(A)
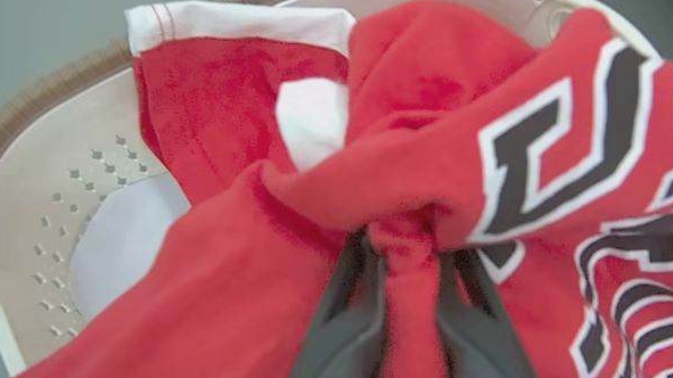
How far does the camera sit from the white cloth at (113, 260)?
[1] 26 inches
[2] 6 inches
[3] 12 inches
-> 3
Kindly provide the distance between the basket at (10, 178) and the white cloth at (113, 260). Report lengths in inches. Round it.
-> 3 inches
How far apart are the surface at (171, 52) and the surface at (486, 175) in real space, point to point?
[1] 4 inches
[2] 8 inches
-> 2
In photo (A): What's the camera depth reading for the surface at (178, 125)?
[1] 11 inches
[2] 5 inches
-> 1
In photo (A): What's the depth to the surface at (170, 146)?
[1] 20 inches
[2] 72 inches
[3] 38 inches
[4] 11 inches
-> 4
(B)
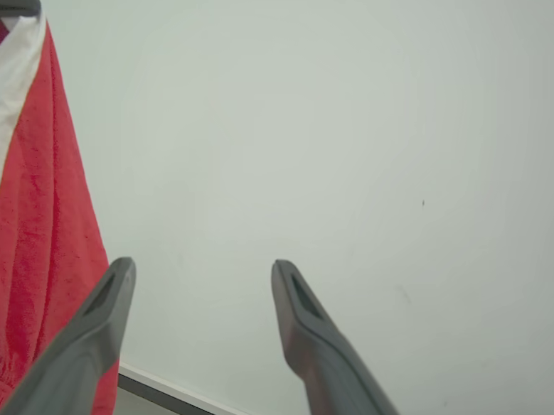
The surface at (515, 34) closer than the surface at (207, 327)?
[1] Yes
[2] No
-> 1
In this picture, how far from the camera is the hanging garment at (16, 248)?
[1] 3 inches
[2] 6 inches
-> 2
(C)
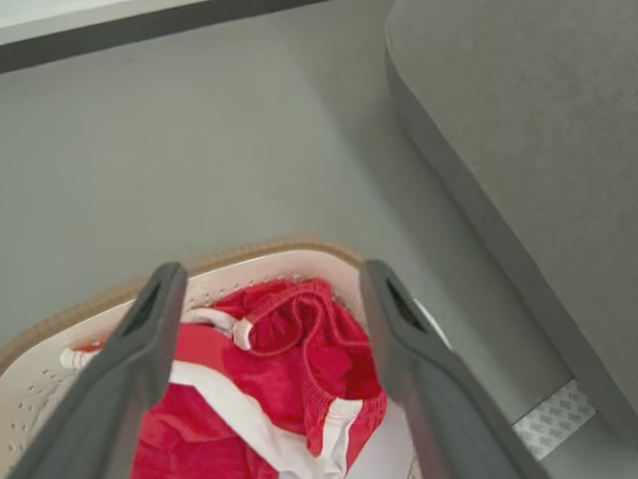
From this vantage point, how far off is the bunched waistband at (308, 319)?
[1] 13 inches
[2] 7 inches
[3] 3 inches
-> 1
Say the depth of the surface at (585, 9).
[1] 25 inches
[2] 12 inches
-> 2
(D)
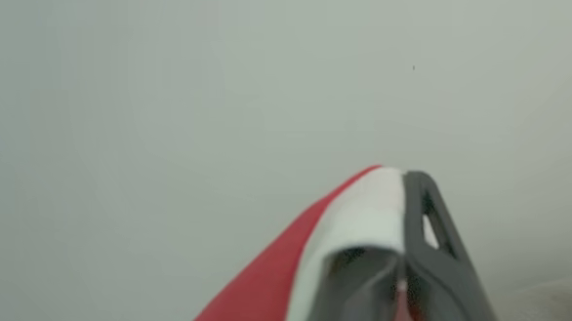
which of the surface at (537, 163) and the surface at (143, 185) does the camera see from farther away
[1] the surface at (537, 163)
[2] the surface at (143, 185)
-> 1
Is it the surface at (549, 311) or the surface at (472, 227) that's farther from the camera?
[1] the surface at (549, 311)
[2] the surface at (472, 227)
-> 2
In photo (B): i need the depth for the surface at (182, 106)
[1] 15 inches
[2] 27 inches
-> 2
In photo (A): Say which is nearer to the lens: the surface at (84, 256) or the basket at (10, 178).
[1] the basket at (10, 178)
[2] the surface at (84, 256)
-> 1
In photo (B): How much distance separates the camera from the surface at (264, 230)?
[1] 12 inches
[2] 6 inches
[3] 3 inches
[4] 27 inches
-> 4
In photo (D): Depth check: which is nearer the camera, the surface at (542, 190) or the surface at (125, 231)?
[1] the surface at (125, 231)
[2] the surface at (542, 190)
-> 1
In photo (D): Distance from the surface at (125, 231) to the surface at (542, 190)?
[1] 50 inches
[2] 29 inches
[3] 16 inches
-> 2
